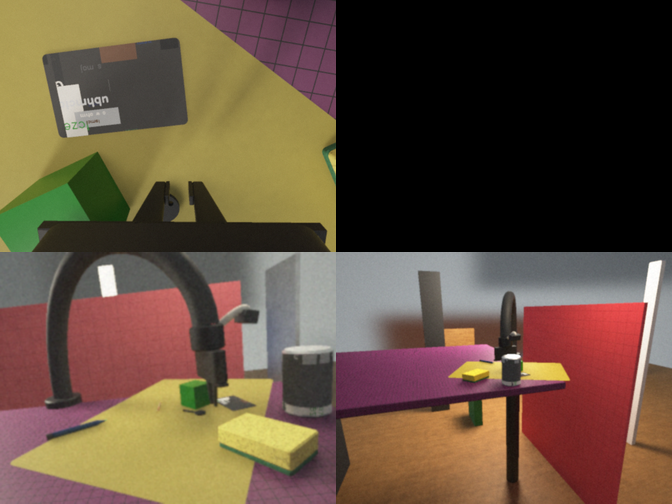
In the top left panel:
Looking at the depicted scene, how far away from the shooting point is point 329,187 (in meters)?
0.17

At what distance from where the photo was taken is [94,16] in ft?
0.48

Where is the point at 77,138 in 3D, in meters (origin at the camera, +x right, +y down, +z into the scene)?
(-0.060, 0.008, 0.165)

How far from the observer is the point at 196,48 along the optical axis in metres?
0.15

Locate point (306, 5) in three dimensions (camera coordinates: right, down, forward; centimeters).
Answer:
(8.1, -7.0, 14.2)

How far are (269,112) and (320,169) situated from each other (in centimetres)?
5.3

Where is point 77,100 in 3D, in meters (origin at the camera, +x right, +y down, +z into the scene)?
(-0.058, -0.016, 0.159)

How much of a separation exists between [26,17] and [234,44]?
12.7 cm

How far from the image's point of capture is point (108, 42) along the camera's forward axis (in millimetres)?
151

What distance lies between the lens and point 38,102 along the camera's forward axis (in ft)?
0.53

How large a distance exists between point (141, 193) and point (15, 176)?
8.9cm

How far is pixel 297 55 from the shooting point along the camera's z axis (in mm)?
149

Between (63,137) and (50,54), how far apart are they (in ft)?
0.17

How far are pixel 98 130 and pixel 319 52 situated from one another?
0.15 m

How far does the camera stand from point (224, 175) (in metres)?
0.17

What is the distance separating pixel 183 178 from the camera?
16.9 centimetres

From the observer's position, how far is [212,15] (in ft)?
0.48

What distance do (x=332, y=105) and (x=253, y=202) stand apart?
0.08m
